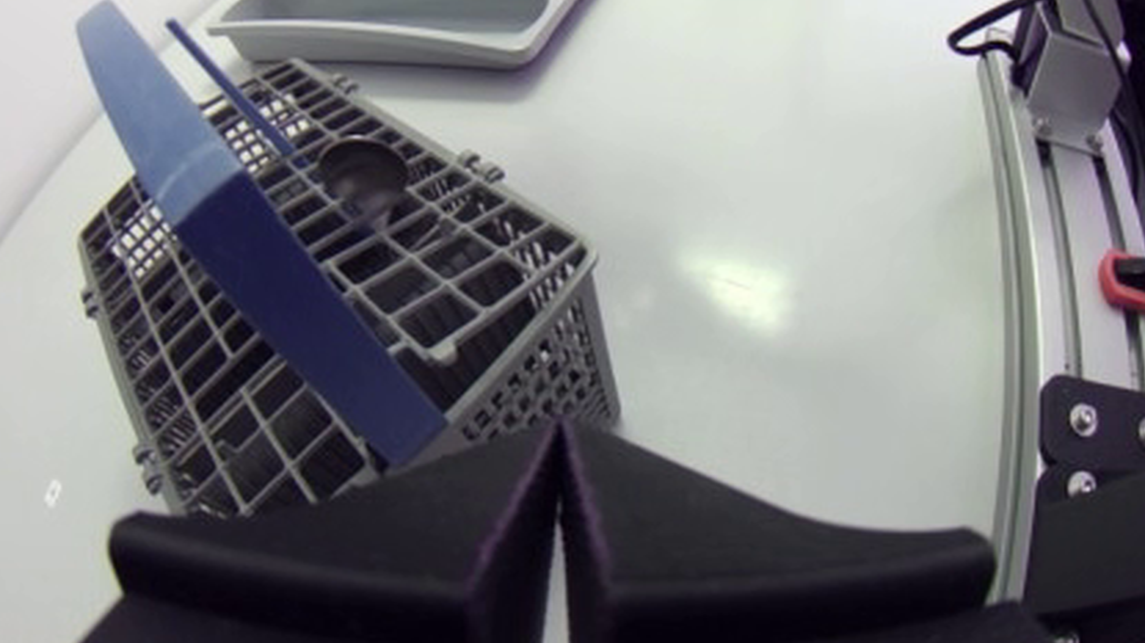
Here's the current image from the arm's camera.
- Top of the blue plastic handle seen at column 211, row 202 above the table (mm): 219
